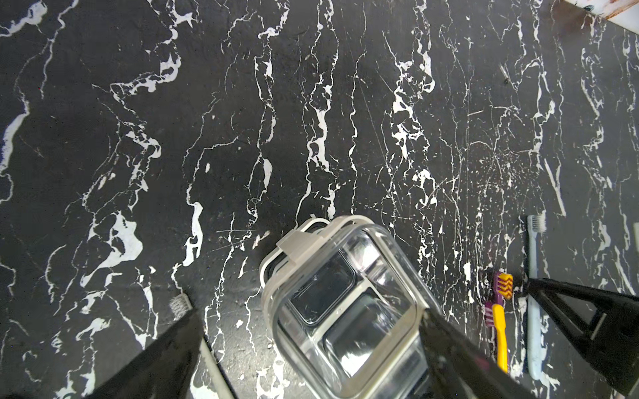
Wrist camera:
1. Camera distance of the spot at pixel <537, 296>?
Looks like 0.268 m.
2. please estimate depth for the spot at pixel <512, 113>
Roughly 0.307 m from the viewpoint.
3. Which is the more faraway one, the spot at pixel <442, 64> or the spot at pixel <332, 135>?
The spot at pixel <442, 64>, by depth.
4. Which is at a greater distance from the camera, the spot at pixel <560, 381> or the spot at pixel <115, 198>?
The spot at pixel <560, 381> is the more distant one.
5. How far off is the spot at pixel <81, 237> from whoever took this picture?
I'd say 0.177 m.
